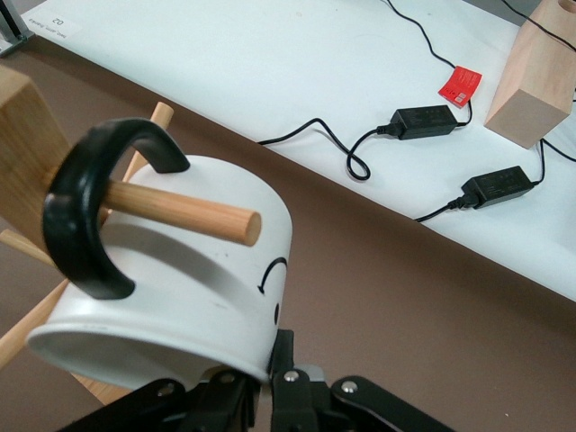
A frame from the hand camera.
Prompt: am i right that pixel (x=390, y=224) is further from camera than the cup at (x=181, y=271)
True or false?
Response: true

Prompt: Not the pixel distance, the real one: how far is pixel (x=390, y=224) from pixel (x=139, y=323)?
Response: 17.1 inches

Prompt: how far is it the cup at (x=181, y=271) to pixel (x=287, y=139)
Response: 17.9 inches

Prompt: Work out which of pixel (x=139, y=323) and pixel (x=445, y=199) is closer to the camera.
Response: pixel (x=139, y=323)

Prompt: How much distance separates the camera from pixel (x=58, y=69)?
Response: 20.3 inches

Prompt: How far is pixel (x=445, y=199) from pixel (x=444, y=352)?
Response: 9.4 inches

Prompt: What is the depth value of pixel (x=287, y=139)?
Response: 21.5 inches

